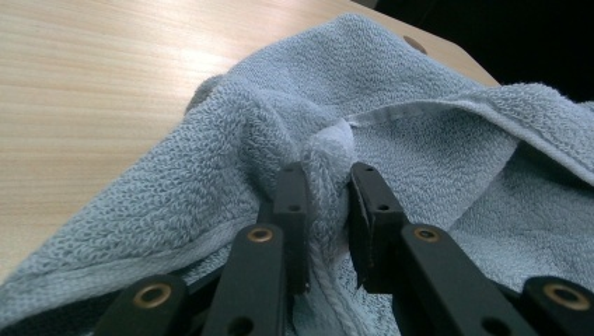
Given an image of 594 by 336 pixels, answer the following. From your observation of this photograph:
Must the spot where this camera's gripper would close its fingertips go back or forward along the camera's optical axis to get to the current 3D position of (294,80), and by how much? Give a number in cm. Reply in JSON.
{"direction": "forward", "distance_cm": 5.6}

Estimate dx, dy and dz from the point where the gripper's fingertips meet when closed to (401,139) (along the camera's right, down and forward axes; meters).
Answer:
(0.046, -0.023, 0.050)

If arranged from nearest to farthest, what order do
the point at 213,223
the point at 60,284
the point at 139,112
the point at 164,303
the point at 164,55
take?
the point at 164,303, the point at 60,284, the point at 213,223, the point at 139,112, the point at 164,55

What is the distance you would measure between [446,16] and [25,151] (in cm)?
168.0

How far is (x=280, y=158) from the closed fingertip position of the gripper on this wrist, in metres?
0.020

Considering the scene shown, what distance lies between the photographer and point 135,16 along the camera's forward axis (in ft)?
0.673

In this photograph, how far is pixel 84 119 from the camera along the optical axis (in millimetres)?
141

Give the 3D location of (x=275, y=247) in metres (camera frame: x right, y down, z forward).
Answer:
(-0.005, 0.017, 0.065)

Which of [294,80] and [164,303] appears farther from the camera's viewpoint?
[294,80]

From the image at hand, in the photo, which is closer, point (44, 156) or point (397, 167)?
point (44, 156)

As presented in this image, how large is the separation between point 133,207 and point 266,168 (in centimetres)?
5.0

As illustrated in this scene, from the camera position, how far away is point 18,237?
0.337 ft

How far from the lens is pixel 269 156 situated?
11.8cm

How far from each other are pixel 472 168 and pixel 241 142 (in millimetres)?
115

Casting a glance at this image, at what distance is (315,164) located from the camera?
0.100 m

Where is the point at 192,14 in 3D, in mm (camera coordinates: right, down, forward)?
(-83, -122, 240)

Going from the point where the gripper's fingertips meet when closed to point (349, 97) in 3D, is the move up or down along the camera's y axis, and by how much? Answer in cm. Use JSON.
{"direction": "up", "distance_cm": 4.7}

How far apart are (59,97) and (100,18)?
7.6 cm

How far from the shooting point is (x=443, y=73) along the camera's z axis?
0.167m

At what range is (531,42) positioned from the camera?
116.2 cm

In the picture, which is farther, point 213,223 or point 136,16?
point 136,16

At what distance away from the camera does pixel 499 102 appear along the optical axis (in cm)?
14.3

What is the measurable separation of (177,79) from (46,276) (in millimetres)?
139

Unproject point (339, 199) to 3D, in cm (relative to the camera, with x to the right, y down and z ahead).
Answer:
(1.4, 1.0, 9.8)

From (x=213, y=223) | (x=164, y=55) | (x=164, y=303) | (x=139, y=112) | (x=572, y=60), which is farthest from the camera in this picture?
(x=572, y=60)

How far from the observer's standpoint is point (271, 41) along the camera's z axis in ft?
0.895

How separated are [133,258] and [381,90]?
5.64 inches
